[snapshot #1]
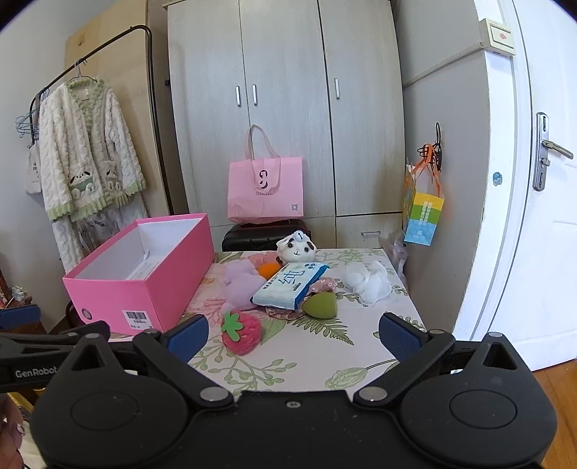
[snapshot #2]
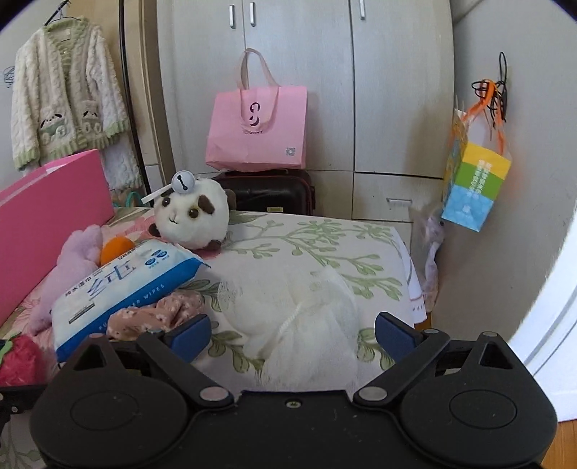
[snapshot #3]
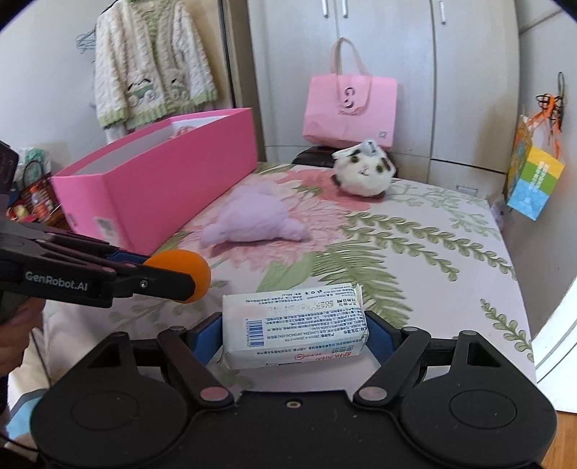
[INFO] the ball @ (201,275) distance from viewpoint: 18.5cm
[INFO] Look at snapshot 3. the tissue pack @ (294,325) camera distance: 12.4cm
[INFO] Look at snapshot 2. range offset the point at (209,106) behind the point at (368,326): 64.4cm
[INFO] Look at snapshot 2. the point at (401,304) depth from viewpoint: 18.8cm
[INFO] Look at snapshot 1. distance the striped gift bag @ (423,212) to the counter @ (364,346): 61.9cm
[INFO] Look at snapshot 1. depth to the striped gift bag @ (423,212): 79.6cm
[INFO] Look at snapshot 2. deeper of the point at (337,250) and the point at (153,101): the point at (153,101)
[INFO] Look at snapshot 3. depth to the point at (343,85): 77.3cm
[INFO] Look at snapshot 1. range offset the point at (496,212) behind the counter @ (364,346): 21.1cm
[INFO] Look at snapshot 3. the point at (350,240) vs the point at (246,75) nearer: the point at (350,240)
